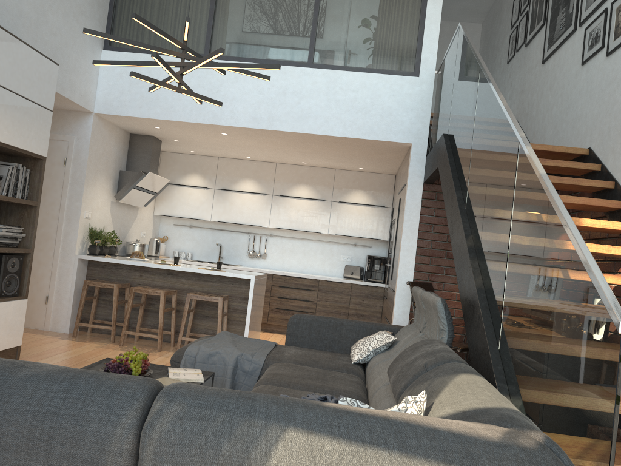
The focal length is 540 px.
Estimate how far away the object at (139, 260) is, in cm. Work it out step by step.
Endpoints: (129, 259), (148, 260)
Physical size ≈ 22.3 cm
Apparent size = √((148 - 129)² + (260 - 259)²) = 19 px
Depth = focal length × physical size / apparent size = 540 × 22.3 / 19 = 633.8 cm
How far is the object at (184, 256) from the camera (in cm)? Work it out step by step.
Endpoints: (173, 255), (192, 256)
Physical size ≈ 28.6 cm
Apparent size = √((192 - 173)² + (256 - 255)²) = 19 px
Depth = focal length × physical size / apparent size = 540 × 28.6 / 19 = 812.8 cm
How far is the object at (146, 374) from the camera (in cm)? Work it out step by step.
Endpoints: (100, 370), (153, 372)
Physical size ≈ 29.8 cm
Apparent size = √((153 - 100)² + (372 - 370)²) = 53 px
Depth = focal length × physical size / apparent size = 540 × 29.8 / 53 = 303.6 cm
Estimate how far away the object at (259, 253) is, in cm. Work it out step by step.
Endpoints: (254, 235), (254, 258)
Physical size ≈ 34.4 cm
Apparent size = 258 - 235 = 23 px
Depth = focal length × physical size / apparent size = 540 × 34.4 / 23 = 807.7 cm
